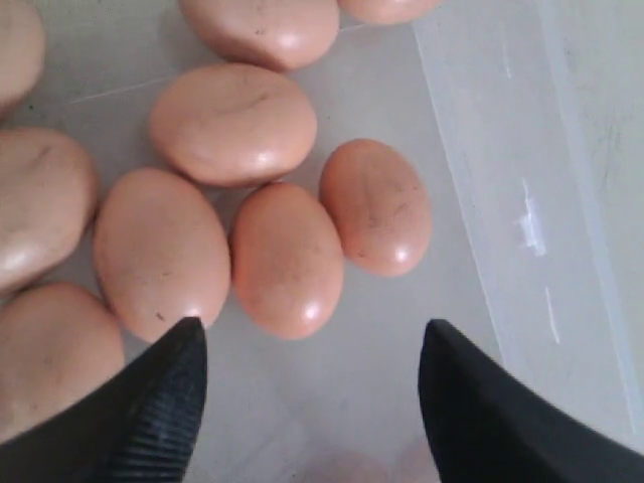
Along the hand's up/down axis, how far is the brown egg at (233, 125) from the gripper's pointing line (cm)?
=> 4.3 up
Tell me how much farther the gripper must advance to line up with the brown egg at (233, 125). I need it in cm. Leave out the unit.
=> 6.6
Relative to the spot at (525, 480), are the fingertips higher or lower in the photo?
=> higher
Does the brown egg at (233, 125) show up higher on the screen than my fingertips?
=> yes
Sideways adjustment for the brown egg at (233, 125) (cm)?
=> 2.8 left
